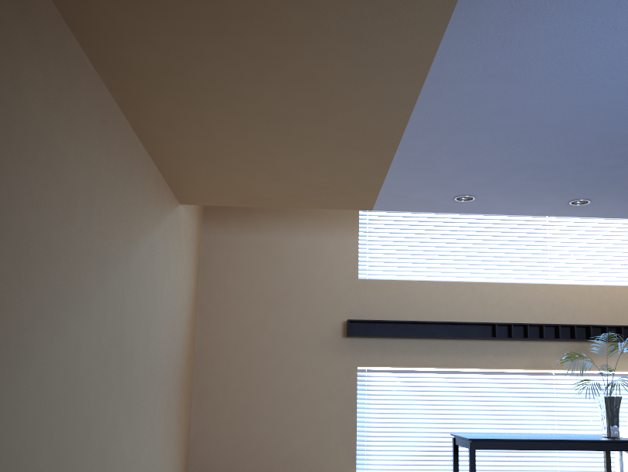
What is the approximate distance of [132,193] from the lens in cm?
541

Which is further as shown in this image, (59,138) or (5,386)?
(59,138)

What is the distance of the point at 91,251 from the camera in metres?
4.40

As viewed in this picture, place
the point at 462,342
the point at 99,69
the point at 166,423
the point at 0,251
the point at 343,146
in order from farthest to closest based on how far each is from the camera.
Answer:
1. the point at 462,342
2. the point at 166,423
3. the point at 343,146
4. the point at 99,69
5. the point at 0,251

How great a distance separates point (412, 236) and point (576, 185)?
3.36 meters

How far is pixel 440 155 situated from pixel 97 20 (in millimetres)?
2987

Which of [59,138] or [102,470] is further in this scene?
[102,470]

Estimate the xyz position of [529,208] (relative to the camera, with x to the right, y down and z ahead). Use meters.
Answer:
(2.32, -0.29, 7.27)

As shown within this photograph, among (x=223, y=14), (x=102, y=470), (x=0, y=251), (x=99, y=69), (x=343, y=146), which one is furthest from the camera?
(x=343, y=146)

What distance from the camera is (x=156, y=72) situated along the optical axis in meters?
4.42

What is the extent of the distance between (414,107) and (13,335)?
296 centimetres

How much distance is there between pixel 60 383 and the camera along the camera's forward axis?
3.88 metres

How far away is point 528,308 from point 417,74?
18.2ft

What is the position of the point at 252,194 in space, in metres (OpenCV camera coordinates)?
(-0.63, -0.42, 7.04)

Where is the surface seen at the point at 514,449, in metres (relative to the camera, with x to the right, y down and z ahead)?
(2.10, 2.23, 7.00)

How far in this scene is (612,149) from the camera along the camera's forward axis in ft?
18.0

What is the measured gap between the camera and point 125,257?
5257 mm

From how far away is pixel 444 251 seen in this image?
9510mm

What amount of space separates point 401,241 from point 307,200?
2689mm

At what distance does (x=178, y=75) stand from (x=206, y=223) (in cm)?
482

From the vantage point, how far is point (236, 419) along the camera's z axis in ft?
28.2

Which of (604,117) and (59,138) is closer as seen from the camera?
(59,138)

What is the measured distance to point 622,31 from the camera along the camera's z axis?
12.2ft
